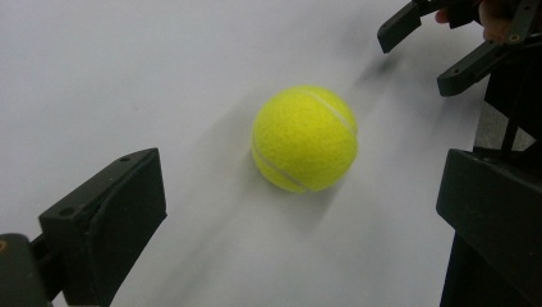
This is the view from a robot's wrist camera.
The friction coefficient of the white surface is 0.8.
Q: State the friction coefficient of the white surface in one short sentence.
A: The friction coefficient of the white surface is 0.8.
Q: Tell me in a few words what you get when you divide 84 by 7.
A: It equals 12
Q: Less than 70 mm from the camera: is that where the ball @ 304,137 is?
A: no
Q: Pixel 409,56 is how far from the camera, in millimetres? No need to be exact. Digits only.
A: 305
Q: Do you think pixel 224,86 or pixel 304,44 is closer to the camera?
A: pixel 224,86
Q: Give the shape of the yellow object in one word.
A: Sphere
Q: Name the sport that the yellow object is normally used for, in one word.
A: Tennis
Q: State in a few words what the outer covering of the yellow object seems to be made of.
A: Fuzzy felt
